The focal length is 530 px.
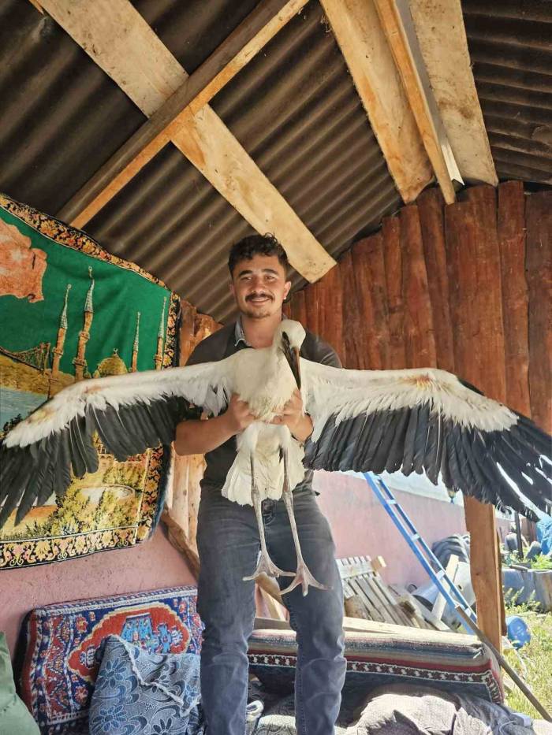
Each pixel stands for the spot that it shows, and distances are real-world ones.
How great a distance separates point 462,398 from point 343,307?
1.69m

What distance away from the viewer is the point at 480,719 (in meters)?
2.90

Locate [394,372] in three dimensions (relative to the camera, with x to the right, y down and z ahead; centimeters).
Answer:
(56, 2, 251)

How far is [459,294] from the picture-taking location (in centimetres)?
363

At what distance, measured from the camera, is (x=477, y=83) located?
305cm

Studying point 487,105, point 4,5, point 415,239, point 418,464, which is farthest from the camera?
point 415,239

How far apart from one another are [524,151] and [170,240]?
90.1 inches

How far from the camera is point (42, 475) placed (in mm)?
2439

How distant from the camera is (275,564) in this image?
253 centimetres

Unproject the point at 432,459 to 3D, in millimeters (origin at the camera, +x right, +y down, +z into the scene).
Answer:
(782, 461, 2660)

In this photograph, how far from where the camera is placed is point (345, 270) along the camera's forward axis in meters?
4.12

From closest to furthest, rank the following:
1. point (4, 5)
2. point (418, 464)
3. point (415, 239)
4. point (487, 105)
point (4, 5) → point (418, 464) → point (487, 105) → point (415, 239)

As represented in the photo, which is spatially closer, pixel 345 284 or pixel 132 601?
pixel 132 601

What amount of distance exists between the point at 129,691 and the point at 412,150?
366 cm

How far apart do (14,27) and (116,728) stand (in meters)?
3.17

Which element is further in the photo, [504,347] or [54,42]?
[504,347]

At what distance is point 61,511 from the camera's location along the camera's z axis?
292cm

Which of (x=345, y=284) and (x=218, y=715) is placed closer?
(x=218, y=715)

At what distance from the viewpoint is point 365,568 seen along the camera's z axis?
6.21 meters

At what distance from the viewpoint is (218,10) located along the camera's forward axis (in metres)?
2.37

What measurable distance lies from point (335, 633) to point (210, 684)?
544 mm

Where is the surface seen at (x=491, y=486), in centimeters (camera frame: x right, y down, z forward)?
(103, 57, 255)

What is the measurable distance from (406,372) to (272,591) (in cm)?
236
